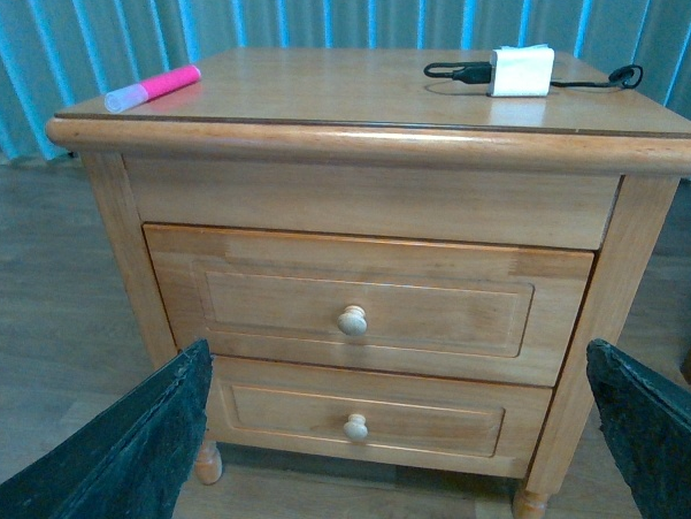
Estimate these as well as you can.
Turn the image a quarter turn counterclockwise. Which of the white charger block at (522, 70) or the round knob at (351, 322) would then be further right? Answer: the round knob
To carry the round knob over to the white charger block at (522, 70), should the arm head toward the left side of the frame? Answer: no
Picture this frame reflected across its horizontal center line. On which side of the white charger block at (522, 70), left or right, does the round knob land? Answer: left
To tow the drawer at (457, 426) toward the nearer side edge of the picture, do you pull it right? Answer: yes
